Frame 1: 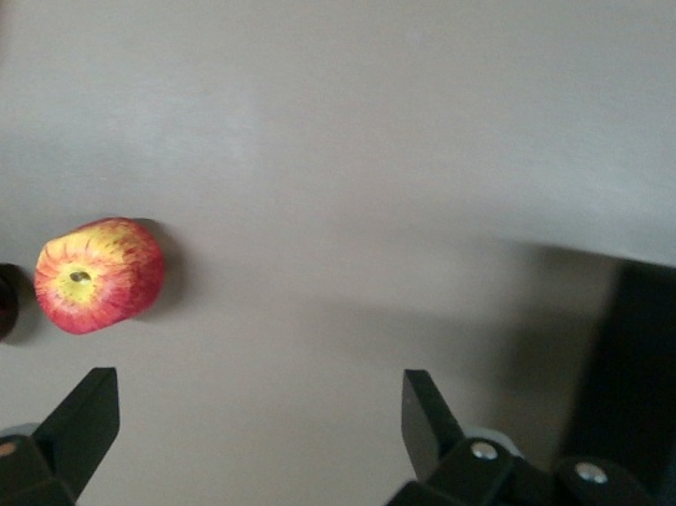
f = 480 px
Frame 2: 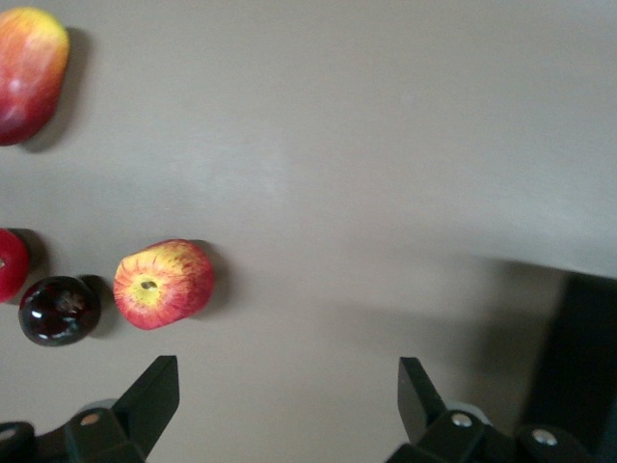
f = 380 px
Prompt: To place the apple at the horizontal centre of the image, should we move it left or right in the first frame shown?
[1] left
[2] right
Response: [2] right

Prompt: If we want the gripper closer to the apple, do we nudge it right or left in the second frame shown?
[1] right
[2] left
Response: [2] left

